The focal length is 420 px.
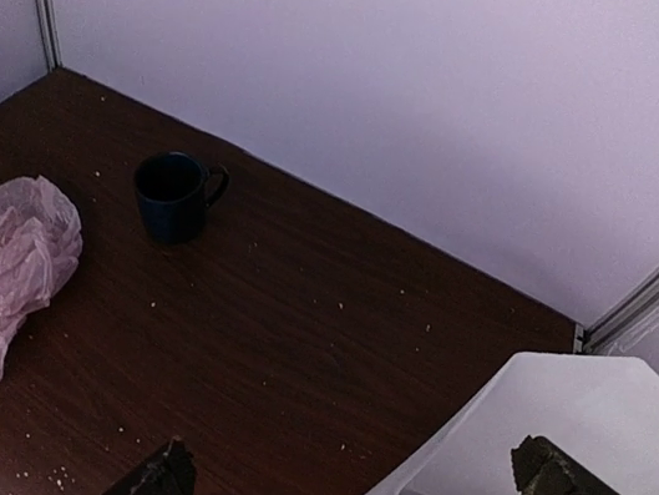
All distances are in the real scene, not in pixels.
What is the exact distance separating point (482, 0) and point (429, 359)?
41.0 centimetres

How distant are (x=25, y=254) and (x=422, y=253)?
20.34 inches

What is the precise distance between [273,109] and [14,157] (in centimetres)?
44.5

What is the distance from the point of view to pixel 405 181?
563 mm

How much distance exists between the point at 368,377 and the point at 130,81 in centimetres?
65.2

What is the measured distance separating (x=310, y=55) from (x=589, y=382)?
1.557ft

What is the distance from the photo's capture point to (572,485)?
64 millimetres

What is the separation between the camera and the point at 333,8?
1.464 ft

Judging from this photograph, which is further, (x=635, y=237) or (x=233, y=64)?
(x=233, y=64)

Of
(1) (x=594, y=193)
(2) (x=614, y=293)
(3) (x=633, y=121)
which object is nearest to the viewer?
(3) (x=633, y=121)

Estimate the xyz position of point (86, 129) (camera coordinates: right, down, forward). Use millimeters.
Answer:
(-419, -200, 625)

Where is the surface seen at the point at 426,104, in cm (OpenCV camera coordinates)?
(11.5, -17.1, 47.6)

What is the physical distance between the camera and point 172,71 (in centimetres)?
62.4

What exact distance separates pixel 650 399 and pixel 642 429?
2.7 cm

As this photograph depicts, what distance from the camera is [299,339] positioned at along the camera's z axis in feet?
1.553

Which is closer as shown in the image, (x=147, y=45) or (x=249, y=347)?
(x=249, y=347)

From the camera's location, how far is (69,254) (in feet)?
1.441

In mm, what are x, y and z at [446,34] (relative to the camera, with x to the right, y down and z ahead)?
(126, -233, 409)

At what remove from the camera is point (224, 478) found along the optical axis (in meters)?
0.362

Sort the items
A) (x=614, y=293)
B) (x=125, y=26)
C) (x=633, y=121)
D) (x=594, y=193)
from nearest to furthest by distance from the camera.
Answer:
(x=633, y=121)
(x=594, y=193)
(x=614, y=293)
(x=125, y=26)

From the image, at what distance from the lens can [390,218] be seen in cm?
61.7

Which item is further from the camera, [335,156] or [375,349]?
[335,156]

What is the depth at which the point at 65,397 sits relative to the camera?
371 mm
